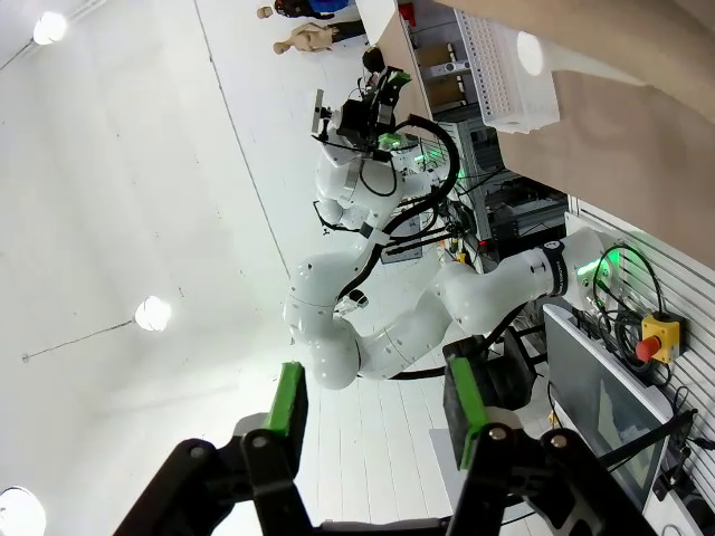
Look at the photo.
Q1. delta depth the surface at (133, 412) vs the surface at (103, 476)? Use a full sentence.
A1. The camera's distance to the surface at (133, 412) is greater than its distance to the surface at (103, 476) by 0.85m.

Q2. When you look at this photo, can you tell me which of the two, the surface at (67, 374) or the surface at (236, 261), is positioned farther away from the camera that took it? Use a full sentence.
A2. Of the surface at (67, 374) and the surface at (236, 261), the one sitting further away is the surface at (236, 261).

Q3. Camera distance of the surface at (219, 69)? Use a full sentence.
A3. The distance from the camera to the surface at (219, 69) is 4.08m.

